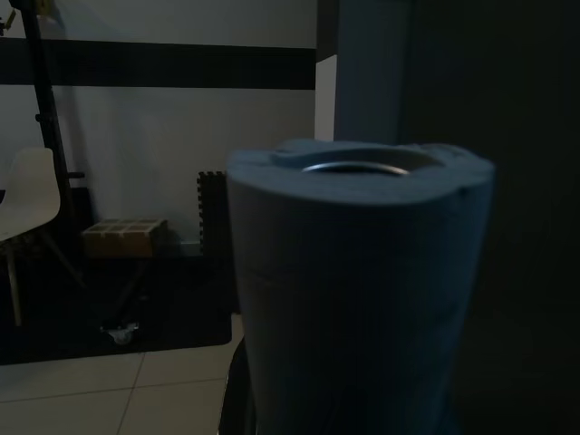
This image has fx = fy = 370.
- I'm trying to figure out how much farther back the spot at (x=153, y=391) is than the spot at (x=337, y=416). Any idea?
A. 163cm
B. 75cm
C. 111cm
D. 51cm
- C.
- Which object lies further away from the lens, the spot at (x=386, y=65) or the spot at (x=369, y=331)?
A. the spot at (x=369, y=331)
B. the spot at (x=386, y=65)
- B.
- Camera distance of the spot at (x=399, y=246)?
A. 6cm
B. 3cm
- A.
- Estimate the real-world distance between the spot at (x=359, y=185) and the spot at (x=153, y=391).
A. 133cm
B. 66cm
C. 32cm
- A.
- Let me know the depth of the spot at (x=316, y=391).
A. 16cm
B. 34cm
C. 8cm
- C.
